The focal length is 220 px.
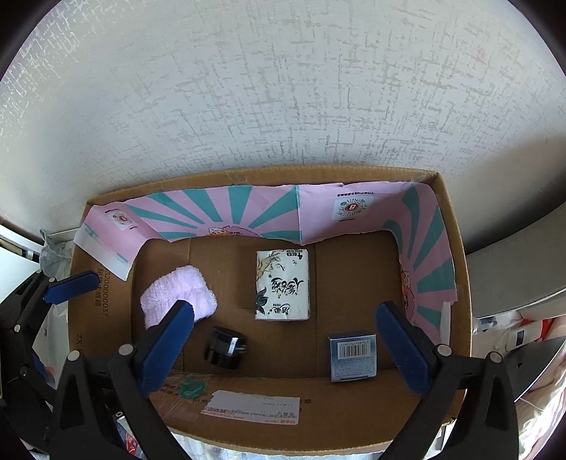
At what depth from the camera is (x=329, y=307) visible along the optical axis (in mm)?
187

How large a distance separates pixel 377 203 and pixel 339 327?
11.2cm

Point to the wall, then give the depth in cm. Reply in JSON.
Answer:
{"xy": [283, 88], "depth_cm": 8.8}

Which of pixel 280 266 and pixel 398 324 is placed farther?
pixel 280 266

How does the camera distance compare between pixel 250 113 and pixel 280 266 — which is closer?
pixel 250 113

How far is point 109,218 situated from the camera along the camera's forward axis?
6.83 inches

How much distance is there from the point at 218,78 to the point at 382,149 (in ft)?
0.364

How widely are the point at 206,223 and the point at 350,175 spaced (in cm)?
13.3

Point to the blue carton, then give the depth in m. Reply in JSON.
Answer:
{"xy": [353, 356], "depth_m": 0.144}

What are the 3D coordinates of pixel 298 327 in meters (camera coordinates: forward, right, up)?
(0.186, 0.014, -0.078)

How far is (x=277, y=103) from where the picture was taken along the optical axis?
97 millimetres

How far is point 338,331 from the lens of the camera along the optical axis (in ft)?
0.586

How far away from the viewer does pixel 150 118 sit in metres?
0.095

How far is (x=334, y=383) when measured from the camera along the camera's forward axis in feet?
0.480

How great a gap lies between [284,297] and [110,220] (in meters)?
0.197

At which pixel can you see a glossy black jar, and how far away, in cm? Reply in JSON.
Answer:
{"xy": [225, 349], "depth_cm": 16.6}

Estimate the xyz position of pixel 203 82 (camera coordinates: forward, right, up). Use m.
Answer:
(0.080, -0.039, 0.077)

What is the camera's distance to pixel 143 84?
0.233 ft

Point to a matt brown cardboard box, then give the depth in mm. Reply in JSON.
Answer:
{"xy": [456, 269], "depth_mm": 98}

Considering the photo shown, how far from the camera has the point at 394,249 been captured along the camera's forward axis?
194 mm

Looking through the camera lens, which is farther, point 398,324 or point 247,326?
point 247,326

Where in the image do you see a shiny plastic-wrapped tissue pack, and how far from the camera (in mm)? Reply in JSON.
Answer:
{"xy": [283, 283], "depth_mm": 183}
